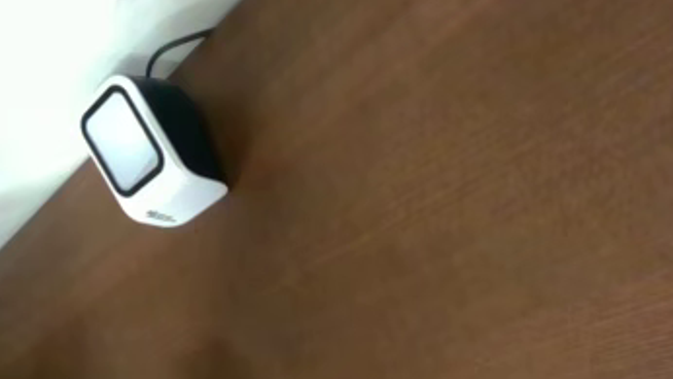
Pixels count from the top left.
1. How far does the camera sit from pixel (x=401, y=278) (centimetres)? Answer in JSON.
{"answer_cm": 45.3}
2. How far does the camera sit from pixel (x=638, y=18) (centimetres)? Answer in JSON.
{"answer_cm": 37.4}
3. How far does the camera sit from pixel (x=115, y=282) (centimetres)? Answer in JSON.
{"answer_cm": 65.0}
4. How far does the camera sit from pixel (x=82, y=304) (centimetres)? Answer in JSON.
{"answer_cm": 68.8}
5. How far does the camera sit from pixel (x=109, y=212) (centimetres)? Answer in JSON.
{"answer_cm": 66.1}
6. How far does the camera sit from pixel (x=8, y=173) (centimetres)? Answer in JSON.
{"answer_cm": 65.5}
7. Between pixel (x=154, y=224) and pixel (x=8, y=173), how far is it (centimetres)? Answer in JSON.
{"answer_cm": 19.2}
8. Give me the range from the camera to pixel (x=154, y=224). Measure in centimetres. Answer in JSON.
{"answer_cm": 61.1}
